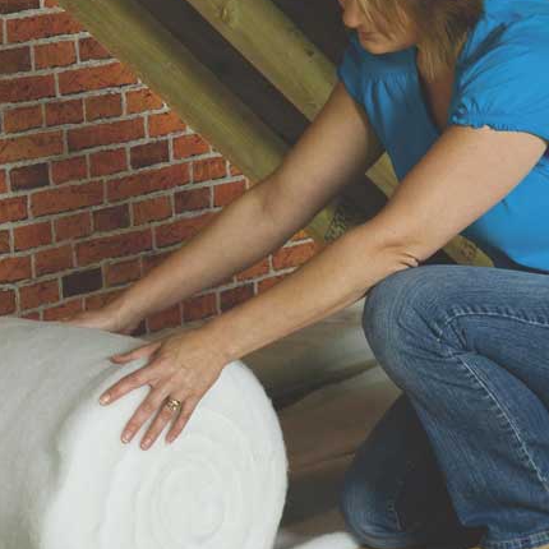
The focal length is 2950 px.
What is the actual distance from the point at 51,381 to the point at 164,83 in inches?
100

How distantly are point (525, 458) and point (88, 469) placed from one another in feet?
2.23

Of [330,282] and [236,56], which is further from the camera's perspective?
[236,56]

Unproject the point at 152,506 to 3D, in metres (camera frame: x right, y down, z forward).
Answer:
(-0.16, 0.31, 3.94)

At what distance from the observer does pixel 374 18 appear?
414 cm

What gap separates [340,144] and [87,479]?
0.98m

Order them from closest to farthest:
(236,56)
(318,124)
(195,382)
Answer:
(195,382), (318,124), (236,56)

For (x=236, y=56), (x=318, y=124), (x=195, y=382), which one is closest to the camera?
(x=195, y=382)

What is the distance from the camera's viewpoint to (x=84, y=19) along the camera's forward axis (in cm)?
640

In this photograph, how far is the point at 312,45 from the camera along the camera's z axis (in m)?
6.04

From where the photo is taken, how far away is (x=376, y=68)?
4.45 m

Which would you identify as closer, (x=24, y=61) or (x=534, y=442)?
(x=534, y=442)

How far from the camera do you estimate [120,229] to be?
7153 mm

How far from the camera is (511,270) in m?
4.23

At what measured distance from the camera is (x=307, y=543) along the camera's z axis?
15.0 ft

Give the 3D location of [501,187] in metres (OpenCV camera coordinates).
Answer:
(0.31, -0.12, 3.98)

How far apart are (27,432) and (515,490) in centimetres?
73

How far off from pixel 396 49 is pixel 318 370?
8.30 feet

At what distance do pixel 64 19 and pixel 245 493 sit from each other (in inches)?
112

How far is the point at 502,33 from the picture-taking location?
13.5 feet

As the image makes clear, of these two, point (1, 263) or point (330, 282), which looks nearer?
point (330, 282)

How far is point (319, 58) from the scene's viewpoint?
6.04 meters

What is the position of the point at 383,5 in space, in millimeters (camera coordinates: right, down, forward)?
(151, -372, 4089)
